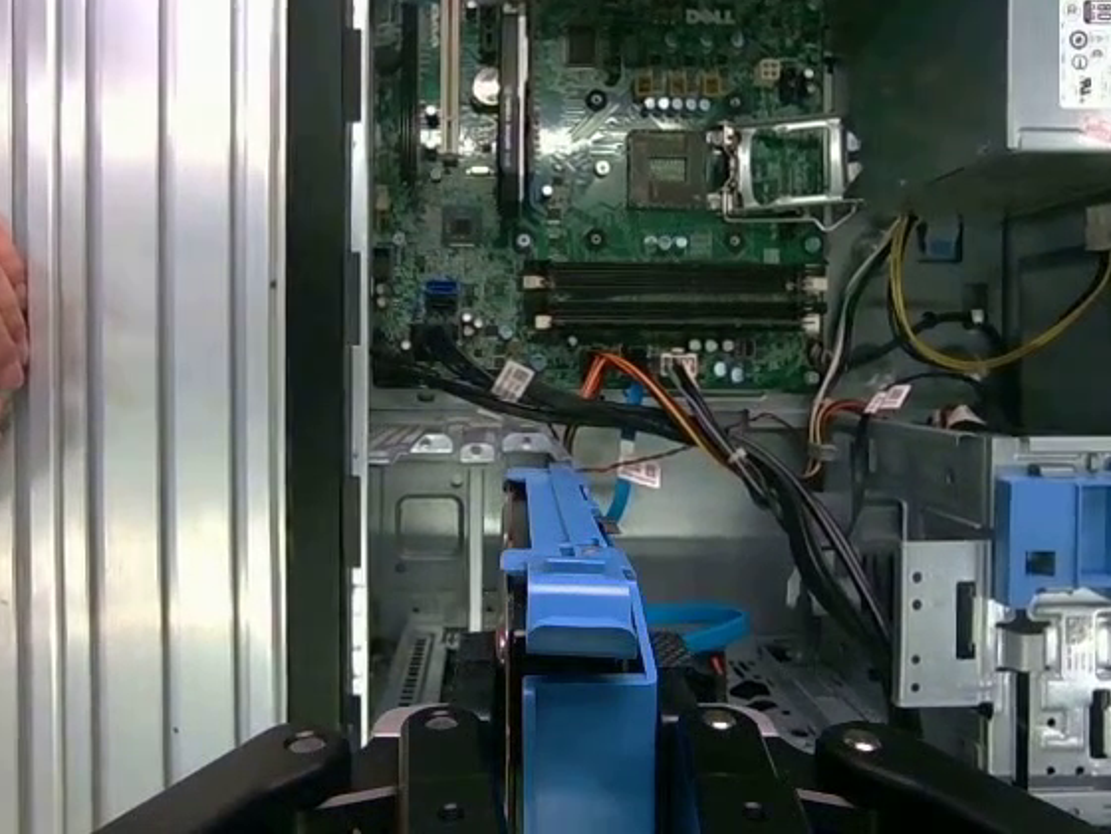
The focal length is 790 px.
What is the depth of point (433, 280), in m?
0.412
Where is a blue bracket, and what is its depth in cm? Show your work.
Position in the image: (588, 713)
Edge pixels: (528, 655), (650, 645)
Apparent size = sqrt((650 - 528)^2 + (655 - 645)^2) = 122 px
True size ≈ 2.0 cm
Distance from the camera = focal length * true size / apparent size = 790 * 2.0 / 122 = 13.0 cm
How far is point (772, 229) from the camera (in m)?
0.425
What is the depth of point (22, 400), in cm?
43.3
